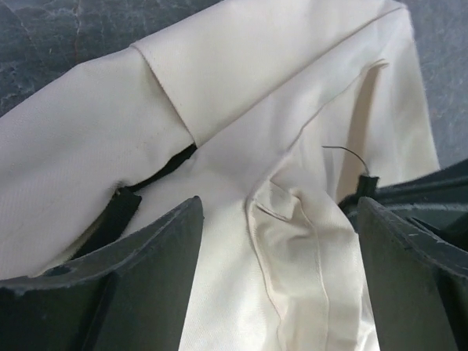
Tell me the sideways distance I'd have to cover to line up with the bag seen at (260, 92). It comes to 1.2 cm left.
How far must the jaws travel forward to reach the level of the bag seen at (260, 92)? Approx. 8.0 cm.
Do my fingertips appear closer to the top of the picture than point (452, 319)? Yes.
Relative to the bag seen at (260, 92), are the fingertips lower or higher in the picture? In the picture, the fingertips appear lower than the bag seen at (260, 92).
